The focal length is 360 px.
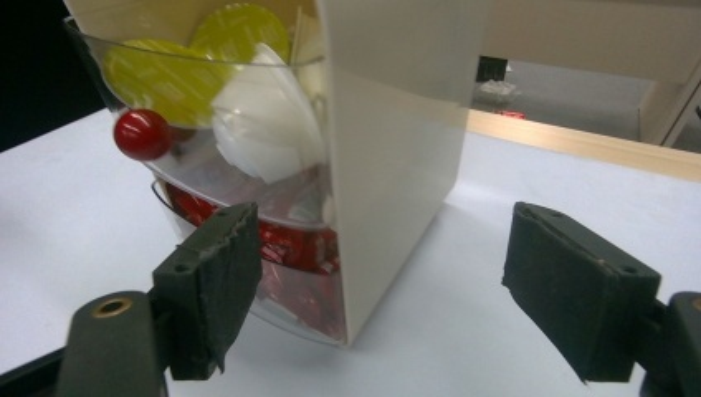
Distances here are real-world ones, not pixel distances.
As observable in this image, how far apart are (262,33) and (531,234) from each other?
0.521 ft

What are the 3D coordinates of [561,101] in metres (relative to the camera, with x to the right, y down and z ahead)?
(1.141, -0.521, 1.928)

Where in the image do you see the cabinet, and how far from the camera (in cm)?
(397,124), 14.1 cm

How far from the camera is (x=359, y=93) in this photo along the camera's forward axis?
4.23 inches

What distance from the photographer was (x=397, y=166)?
0.16m

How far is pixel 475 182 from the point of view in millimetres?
311

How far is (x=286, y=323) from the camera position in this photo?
7.68 inches

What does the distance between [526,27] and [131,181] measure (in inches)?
60.13

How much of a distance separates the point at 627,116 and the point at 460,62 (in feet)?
6.88

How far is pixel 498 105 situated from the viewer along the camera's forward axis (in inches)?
76.65

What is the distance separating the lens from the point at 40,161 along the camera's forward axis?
36.9 cm

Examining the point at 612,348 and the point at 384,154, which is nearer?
the point at 612,348

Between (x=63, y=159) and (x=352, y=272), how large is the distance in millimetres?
375

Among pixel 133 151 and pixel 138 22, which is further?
pixel 138 22

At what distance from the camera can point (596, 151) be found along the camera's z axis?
1.247ft

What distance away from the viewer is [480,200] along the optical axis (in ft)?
0.96

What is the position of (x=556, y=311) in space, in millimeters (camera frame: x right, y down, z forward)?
(45, 25, 78)

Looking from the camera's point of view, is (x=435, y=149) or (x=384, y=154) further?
(x=435, y=149)
